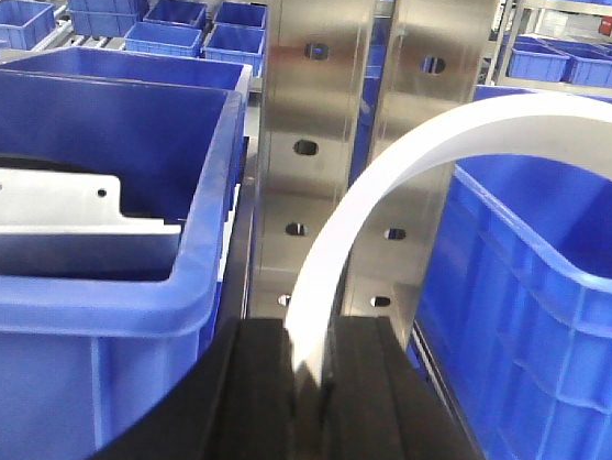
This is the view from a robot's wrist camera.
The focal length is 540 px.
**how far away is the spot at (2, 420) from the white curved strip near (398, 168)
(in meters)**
~0.218 m.

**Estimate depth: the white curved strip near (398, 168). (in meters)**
~0.129 m.

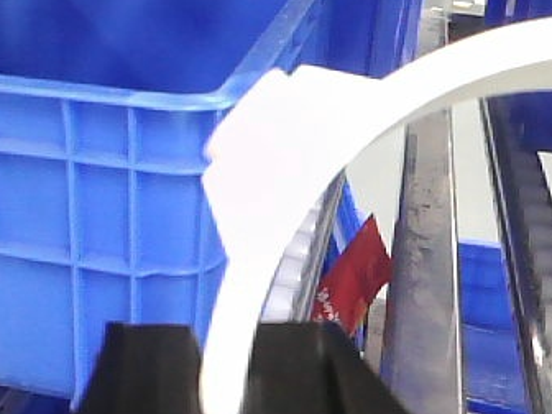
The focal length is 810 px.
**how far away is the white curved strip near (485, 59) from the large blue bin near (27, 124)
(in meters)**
~0.243 m.

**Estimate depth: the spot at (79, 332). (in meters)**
~0.363 m.

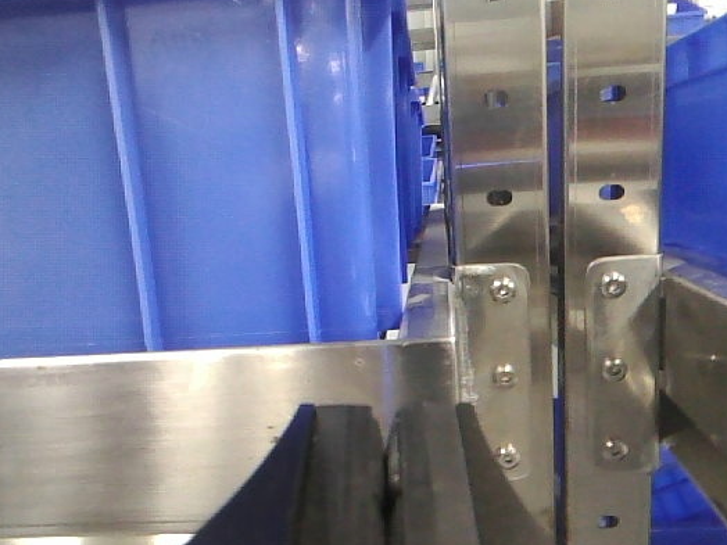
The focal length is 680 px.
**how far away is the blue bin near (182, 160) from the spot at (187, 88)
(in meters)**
~0.028 m.

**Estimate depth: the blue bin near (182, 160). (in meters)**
~0.267 m.

